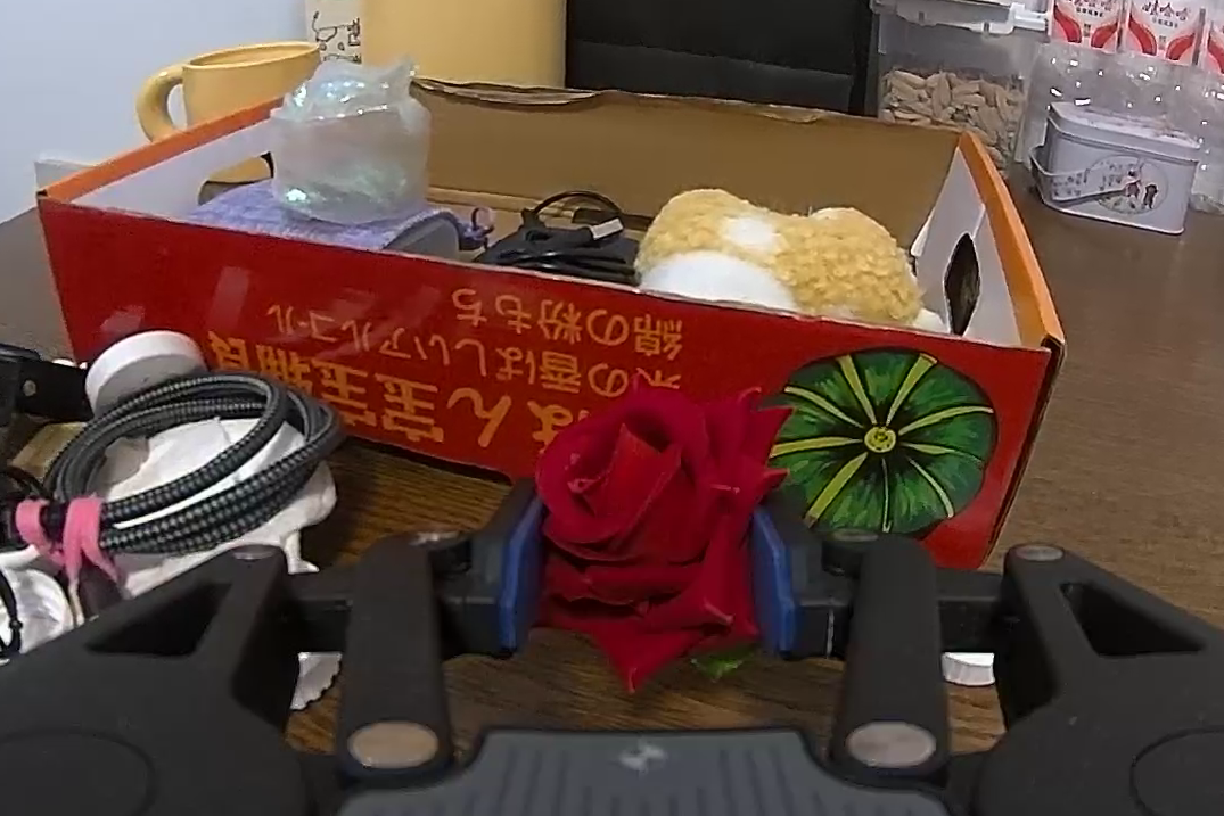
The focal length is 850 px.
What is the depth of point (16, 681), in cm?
5.2
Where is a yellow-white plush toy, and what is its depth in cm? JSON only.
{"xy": [711, 242], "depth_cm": 27.2}
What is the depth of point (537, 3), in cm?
51.5
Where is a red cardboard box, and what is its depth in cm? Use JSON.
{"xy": [458, 361], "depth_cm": 21.8}
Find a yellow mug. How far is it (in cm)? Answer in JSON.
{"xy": [236, 79], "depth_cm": 46.5}
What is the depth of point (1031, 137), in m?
0.58
